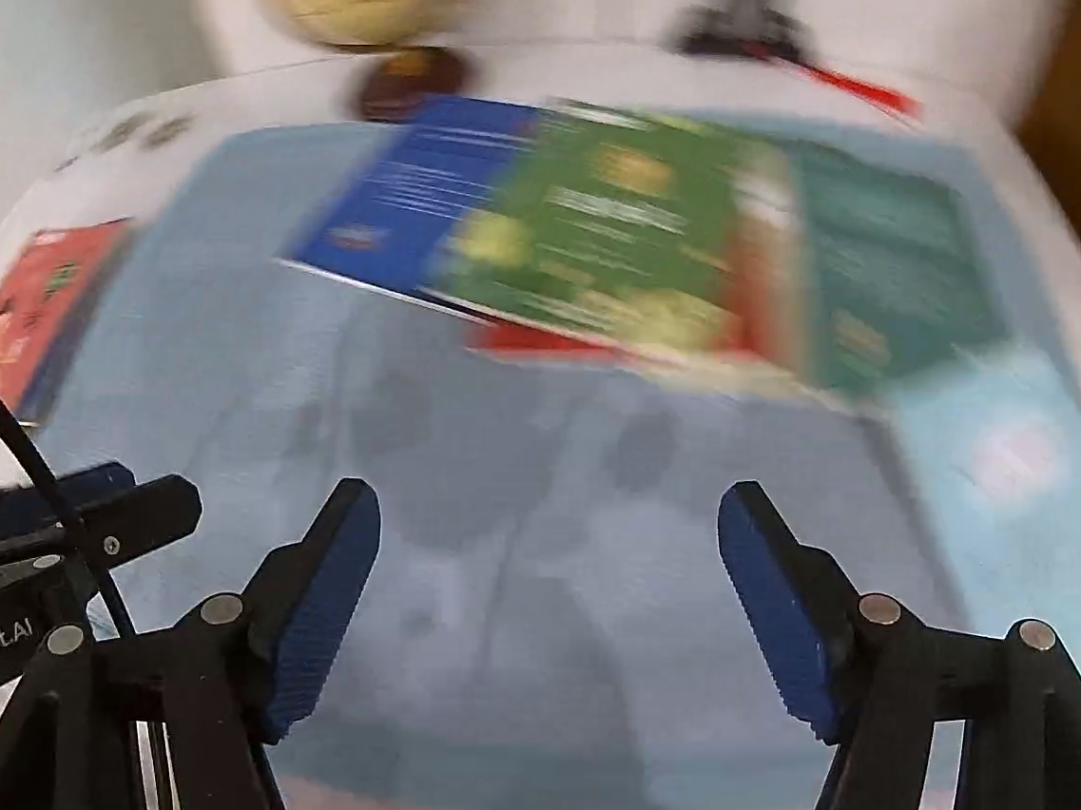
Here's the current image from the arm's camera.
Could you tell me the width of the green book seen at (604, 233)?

0.167 m

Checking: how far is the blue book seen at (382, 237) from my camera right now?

0.406 m

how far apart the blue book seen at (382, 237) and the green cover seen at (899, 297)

0.361 m

